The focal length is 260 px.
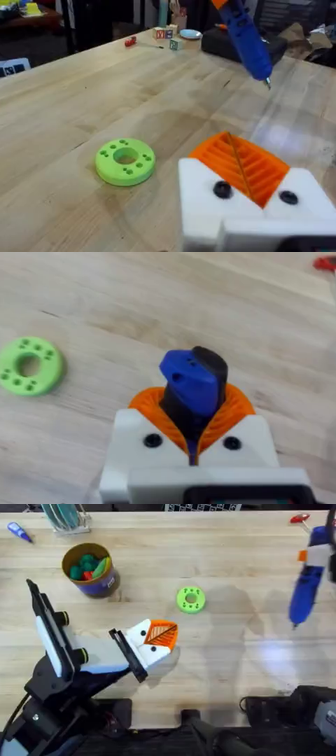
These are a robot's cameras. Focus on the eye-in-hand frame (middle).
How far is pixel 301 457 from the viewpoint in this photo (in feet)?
1.309

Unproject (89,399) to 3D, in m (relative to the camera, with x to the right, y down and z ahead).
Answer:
(-0.120, 0.033, 0.402)

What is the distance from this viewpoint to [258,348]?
1.434 feet

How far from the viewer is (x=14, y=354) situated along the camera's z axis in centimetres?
39.0

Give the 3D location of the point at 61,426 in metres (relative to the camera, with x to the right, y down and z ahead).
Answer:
(-0.157, 0.071, 0.391)

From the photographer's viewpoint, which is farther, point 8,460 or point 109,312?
point 109,312

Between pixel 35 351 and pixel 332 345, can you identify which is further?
pixel 332 345

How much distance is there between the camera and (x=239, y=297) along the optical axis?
456 mm

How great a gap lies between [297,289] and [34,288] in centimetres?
46.6

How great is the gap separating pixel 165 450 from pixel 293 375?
1.265ft

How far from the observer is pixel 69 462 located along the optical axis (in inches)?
14.96

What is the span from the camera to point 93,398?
1.320 ft

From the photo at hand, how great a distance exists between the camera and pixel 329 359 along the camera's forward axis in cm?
44.1

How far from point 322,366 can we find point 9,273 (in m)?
0.556

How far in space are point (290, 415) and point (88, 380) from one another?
1.093 ft

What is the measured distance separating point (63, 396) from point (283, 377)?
0.359 metres

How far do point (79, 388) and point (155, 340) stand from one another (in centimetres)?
14.2

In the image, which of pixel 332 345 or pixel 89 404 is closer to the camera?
pixel 89 404

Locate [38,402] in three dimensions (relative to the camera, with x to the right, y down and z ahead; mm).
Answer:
(-192, 37, 396)

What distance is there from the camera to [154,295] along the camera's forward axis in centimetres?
44.6

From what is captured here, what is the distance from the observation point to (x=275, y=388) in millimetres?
423
